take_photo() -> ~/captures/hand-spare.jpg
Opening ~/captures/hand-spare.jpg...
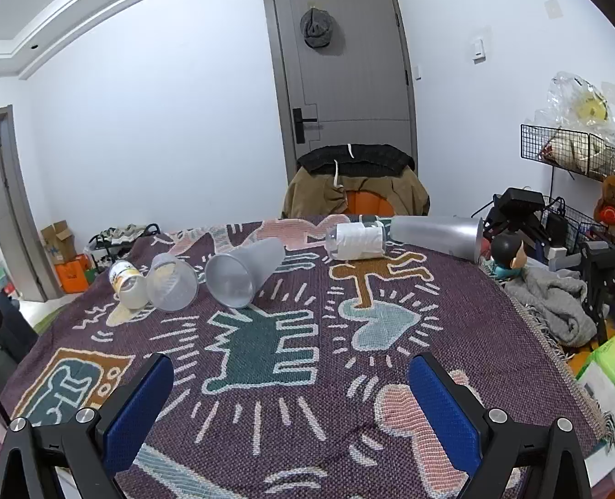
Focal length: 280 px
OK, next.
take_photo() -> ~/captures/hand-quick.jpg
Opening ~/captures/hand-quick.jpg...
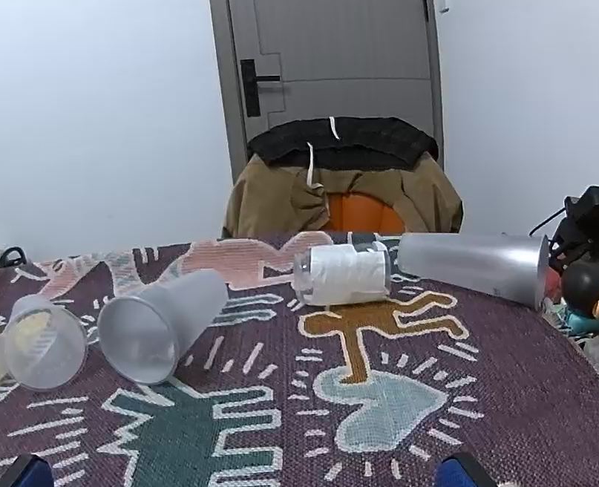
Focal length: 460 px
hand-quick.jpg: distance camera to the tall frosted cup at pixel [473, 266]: 51 cm
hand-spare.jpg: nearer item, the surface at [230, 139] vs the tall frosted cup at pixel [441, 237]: the tall frosted cup at pixel [441, 237]
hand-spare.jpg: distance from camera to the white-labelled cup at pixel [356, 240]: 48 cm
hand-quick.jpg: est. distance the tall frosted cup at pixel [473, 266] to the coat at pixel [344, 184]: 70 cm
